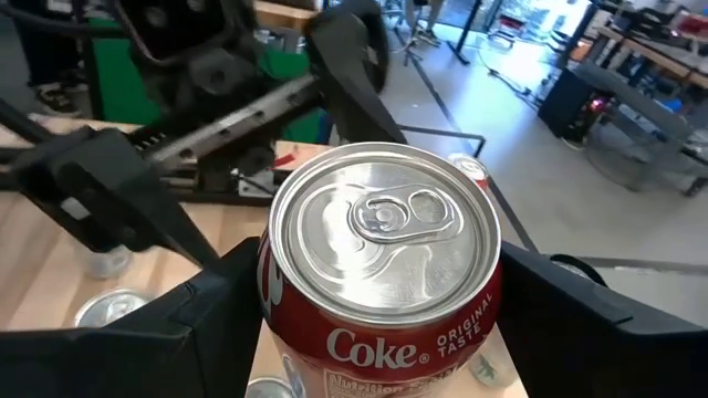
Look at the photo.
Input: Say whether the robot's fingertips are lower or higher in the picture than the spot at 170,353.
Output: Higher.
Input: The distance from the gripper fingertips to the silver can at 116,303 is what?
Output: About 262 millimetres.
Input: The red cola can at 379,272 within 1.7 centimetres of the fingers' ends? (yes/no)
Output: no
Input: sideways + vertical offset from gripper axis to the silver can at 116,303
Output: Left: 192 millimetres, down: 120 millimetres.
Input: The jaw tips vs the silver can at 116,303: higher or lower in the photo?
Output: Higher.
